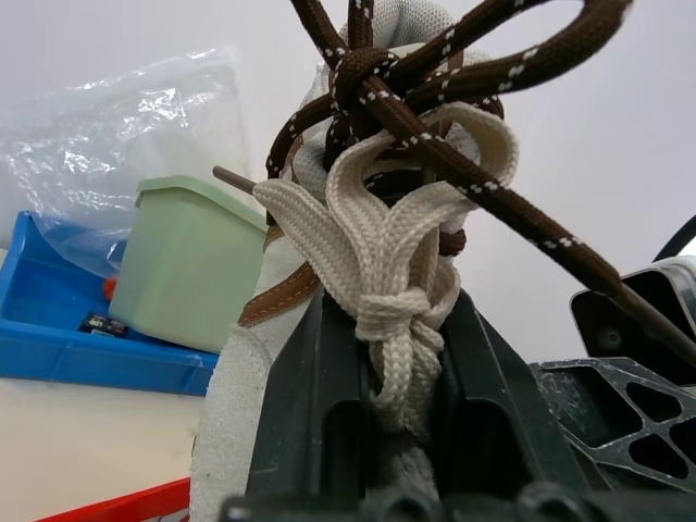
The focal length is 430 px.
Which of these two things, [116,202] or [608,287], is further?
[116,202]

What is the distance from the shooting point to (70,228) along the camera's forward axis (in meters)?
0.470

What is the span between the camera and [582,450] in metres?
0.078

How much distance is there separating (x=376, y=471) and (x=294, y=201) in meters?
0.047

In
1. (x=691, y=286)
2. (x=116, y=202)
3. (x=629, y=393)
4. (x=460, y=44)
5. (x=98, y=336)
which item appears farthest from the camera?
(x=116, y=202)

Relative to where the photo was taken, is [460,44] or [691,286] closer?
[460,44]

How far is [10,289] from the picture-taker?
14.99 inches

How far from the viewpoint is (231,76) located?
536 mm

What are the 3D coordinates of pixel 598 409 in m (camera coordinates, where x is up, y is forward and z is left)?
(-0.030, 0.087, -0.052)

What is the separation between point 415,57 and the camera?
62 millimetres

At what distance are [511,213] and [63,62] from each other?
1.813ft

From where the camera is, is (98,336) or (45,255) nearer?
(98,336)

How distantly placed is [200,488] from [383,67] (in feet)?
0.274

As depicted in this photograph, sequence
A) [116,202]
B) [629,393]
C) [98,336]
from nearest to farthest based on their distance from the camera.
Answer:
[629,393] → [98,336] → [116,202]

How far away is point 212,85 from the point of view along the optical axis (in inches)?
20.83

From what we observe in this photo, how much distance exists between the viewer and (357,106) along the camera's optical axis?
6.7 centimetres

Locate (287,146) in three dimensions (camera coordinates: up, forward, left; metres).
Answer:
(0.025, 0.093, 0.013)

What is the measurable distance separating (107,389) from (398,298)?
418mm

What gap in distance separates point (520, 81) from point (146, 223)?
1.415ft

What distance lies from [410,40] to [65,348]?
37.5 cm

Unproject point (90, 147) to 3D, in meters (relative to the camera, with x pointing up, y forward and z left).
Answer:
(0.131, 0.475, 0.288)

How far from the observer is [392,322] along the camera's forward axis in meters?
0.061

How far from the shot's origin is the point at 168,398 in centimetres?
42.1
